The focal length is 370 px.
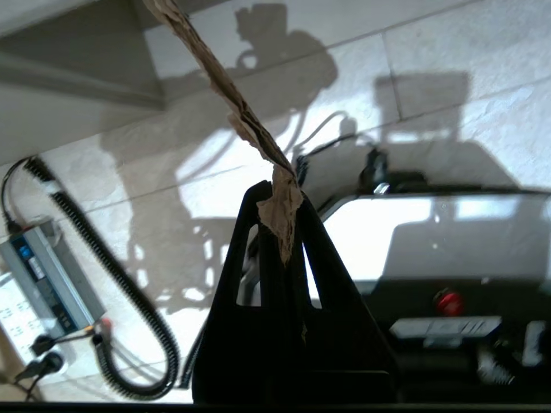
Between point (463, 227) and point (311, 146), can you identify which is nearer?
point (463, 227)

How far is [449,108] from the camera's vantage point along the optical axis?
0.647 meters

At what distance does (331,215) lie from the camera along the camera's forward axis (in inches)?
16.44

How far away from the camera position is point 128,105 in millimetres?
481

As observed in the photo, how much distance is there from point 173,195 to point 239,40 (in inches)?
11.30

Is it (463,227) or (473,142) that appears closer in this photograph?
(463,227)

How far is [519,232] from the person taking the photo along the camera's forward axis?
405 millimetres

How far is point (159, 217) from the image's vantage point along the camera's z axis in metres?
0.684

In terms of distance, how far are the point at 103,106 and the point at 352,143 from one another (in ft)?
1.317

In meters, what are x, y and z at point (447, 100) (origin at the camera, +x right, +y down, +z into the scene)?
(0.283, -0.176, 0.644)

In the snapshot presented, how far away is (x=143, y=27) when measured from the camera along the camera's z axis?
0.571 m

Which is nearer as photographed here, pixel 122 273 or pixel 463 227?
pixel 463 227

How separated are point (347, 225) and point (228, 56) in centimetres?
34.6

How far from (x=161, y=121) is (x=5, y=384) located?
65.3 centimetres

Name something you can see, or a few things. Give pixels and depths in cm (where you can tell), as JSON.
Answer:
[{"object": "coiled cable", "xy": [136, 295]}, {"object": "crumpled brown paper strip", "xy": [231, 97]}, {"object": "power strip", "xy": [18, 310], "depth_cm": 71.3}]

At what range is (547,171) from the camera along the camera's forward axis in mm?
673

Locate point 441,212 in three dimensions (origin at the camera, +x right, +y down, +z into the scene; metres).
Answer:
(0.172, 0.006, 0.406)

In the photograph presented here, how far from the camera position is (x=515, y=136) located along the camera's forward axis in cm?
65.3
